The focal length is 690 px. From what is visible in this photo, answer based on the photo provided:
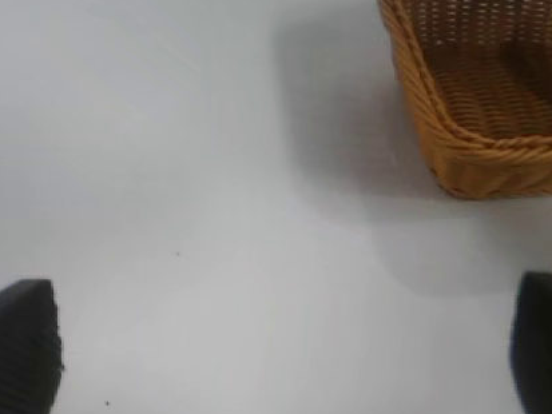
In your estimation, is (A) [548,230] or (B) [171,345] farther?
(A) [548,230]

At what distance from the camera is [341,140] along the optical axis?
1.606 ft

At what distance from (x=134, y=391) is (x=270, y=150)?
18.8 cm

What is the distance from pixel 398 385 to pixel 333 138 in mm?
183

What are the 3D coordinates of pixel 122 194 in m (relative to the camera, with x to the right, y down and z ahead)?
(-0.100, -0.008, 0.453)

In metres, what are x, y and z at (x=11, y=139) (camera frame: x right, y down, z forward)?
(-0.180, -0.046, 0.475)

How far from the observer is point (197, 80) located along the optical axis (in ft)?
1.698

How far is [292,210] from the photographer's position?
0.452 m

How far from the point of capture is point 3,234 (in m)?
0.431

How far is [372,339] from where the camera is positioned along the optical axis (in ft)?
1.317

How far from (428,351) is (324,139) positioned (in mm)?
168

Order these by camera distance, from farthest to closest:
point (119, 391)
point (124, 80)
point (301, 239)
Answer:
1. point (124, 80)
2. point (301, 239)
3. point (119, 391)

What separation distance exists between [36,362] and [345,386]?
11.68 inches

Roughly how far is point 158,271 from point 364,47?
0.254 m

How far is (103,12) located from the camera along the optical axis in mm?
557

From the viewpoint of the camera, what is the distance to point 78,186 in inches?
17.90

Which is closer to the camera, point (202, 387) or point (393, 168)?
point (202, 387)

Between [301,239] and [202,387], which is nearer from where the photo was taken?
[202,387]

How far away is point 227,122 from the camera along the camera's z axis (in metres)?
0.495

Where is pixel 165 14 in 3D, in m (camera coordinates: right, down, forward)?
(-0.090, -0.157, 0.560)

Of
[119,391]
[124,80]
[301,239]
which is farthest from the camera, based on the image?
[124,80]

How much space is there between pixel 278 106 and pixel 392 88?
9.0cm

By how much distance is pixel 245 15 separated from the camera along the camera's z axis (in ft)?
1.852
